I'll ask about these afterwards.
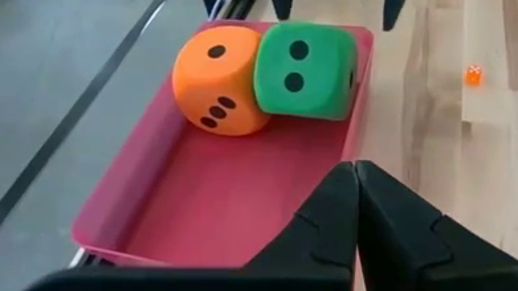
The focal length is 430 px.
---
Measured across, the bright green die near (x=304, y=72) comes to 0.089 m.
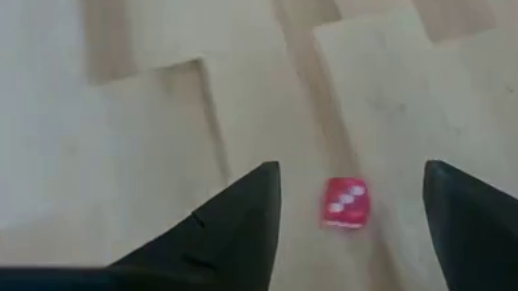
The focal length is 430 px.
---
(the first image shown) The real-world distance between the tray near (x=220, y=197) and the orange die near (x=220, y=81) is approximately 0.105 m.
